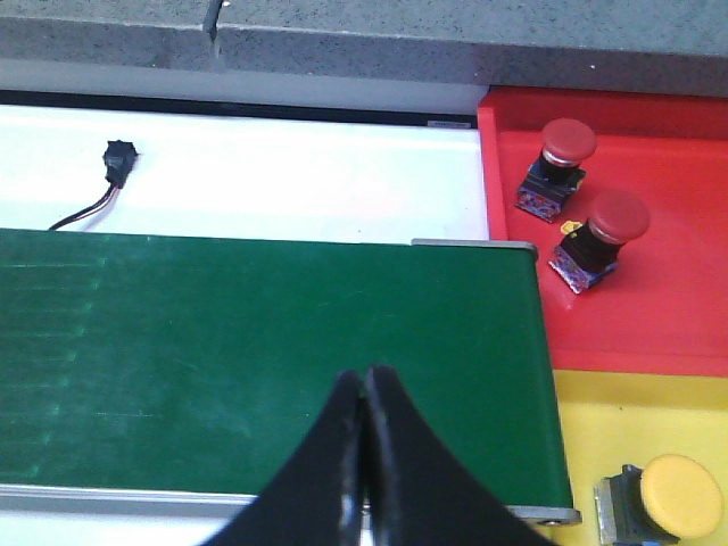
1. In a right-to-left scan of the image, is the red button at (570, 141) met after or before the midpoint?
Before.
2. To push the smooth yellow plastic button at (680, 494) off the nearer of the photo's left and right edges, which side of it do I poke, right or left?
Left.
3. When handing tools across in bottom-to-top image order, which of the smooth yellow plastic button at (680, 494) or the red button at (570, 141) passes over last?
The red button.
